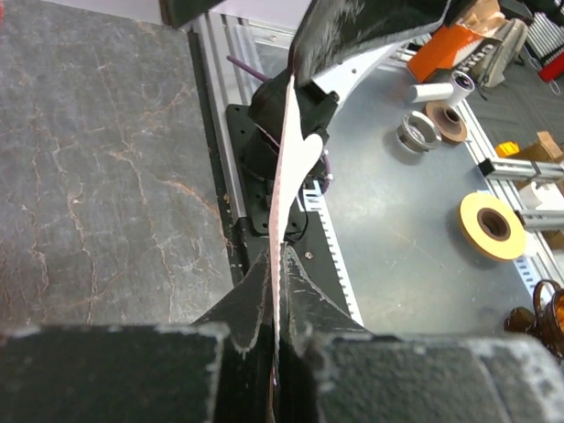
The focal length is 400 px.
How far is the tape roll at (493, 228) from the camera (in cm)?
59.8
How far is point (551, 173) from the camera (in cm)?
81.5
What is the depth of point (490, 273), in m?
0.605
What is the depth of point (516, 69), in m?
3.355
